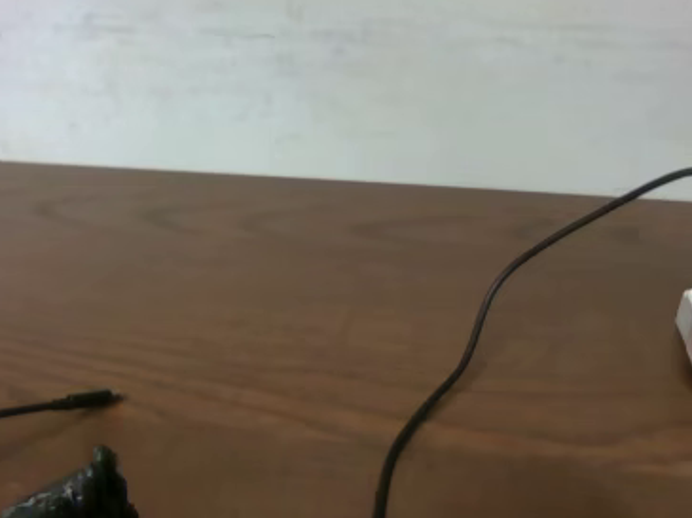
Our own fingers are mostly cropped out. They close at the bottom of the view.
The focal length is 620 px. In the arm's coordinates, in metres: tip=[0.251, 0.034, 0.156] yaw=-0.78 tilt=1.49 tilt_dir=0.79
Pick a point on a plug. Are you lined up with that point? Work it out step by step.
Plug: at (91, 401)
Where the gripper would land if lowered vertically: below the picture
Error right in the picture: about -0.188 m
Error up in the picture: about 0.203 m
Picture right, in the arm's axes = (cos(yaw), sin(yaw)) = (cos(-0.78), sin(-0.78)) = (0.711, -0.703)
Picture up, in the arm's axes = (-sin(yaw), cos(yaw)) = (0.703, 0.711)
Move = error right * picture right + error up * picture up = -0.188 * (0.711, -0.703) + 0.203 * (0.703, 0.711) = (0.009, 0.276) m
New position = tip + move = (0.251, 0.034) + (0.009, 0.276) = (0.260, 0.310) m
Distance to move = sqrt(0.009^2 + 0.276^2) = 0.276 m
Lined up (within 0.02 m)? 0.276 >= 0.02, so no
